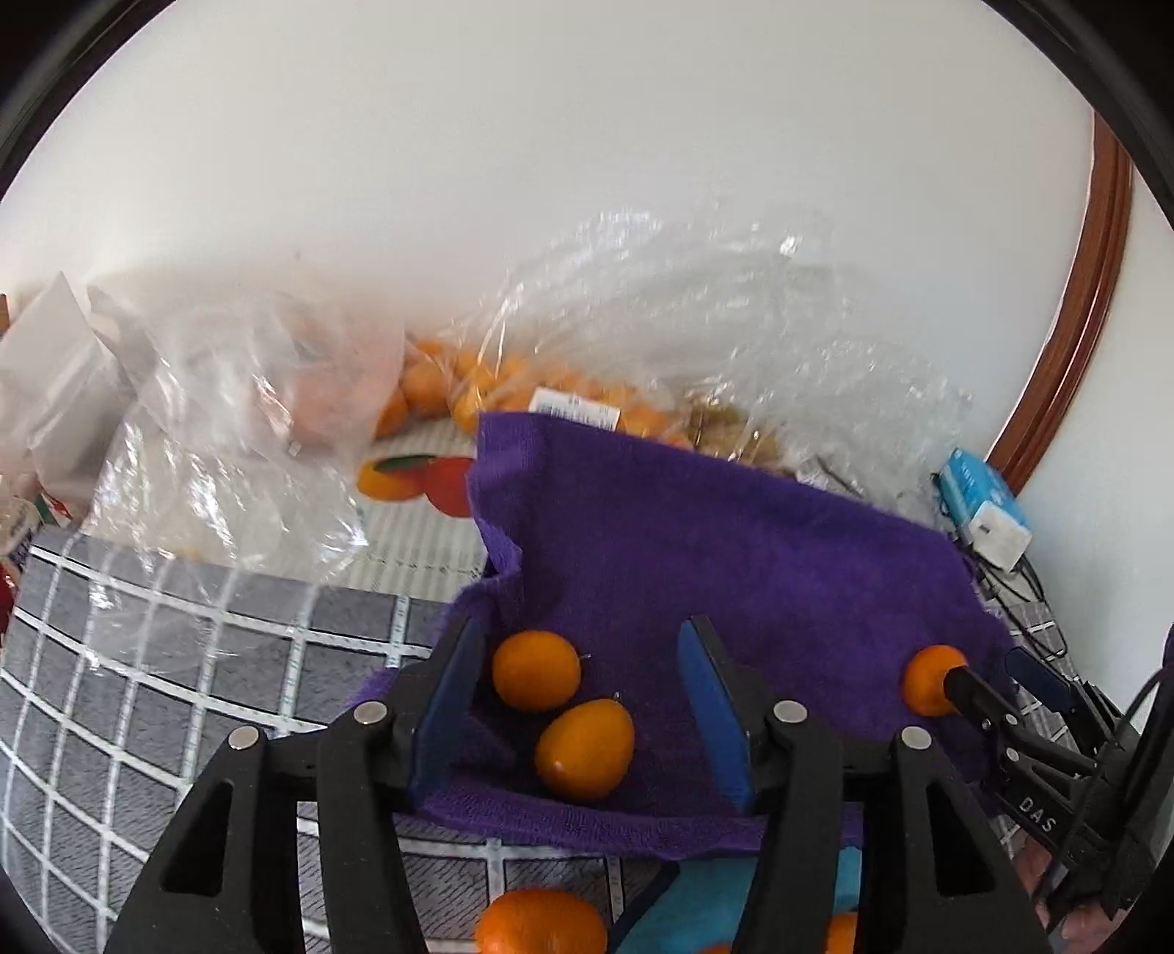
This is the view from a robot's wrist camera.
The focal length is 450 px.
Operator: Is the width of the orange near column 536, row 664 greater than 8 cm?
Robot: No
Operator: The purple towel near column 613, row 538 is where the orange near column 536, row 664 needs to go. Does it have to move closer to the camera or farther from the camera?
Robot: Farther
